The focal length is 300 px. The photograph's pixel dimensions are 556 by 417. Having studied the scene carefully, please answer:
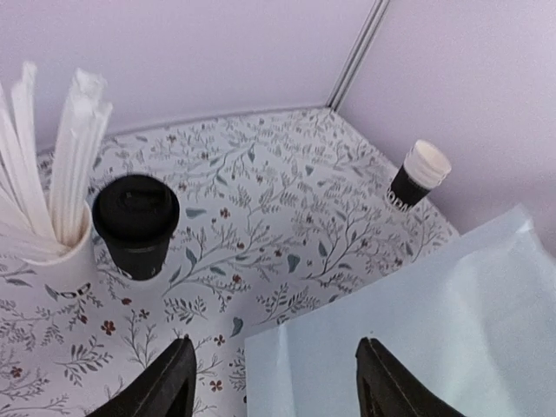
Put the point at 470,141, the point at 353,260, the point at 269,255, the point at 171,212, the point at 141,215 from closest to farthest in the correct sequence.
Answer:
the point at 141,215, the point at 171,212, the point at 269,255, the point at 353,260, the point at 470,141

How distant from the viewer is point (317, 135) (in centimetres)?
69.1

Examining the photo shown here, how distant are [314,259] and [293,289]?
6.7 cm

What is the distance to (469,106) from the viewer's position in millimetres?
575

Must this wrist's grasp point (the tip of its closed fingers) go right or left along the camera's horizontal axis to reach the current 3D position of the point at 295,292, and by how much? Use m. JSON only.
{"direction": "right", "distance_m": 0.027}

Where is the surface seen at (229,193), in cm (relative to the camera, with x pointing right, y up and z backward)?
(-7.3, 1.8, -47.3)

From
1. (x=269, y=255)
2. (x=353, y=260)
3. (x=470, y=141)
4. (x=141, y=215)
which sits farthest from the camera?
(x=470, y=141)

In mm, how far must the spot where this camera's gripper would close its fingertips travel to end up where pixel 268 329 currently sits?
268

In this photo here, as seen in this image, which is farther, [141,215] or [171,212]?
[171,212]

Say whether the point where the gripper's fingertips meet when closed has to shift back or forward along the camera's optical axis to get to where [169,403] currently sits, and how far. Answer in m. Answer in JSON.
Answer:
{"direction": "back", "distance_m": 0.023}

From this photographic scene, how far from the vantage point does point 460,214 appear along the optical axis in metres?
0.665

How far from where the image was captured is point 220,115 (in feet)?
2.128

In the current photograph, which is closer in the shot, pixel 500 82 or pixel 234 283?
pixel 234 283

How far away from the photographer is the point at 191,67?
1.668 ft

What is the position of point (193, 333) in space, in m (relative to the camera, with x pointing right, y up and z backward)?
(-0.094, -0.147, -0.309)

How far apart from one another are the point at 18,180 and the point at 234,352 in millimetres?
286

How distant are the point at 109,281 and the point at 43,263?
0.124m

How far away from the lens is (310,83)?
758mm

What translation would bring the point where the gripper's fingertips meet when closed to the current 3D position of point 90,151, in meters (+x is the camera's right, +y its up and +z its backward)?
(-0.151, 0.095, -0.113)

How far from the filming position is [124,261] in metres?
0.268

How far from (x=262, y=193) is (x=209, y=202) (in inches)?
3.75

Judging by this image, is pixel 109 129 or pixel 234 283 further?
pixel 109 129

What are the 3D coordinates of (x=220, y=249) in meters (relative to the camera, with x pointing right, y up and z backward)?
(-0.076, -0.062, -0.398)

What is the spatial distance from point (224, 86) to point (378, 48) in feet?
1.471

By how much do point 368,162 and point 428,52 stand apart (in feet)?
1.089

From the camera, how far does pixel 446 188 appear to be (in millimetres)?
681

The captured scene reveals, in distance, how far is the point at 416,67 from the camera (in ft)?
2.125
